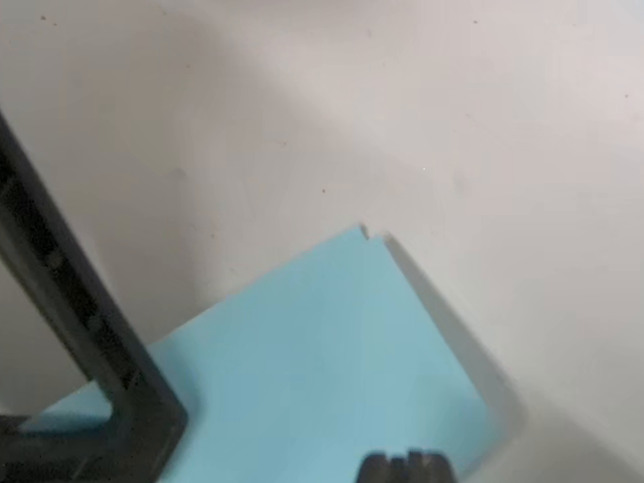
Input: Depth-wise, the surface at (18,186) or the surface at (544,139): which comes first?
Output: the surface at (18,186)
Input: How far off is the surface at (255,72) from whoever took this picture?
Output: 8.0 inches
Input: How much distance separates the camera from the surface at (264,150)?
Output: 7.5 inches
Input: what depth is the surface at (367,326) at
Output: 6.3 inches
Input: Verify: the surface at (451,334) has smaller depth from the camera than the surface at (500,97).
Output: yes
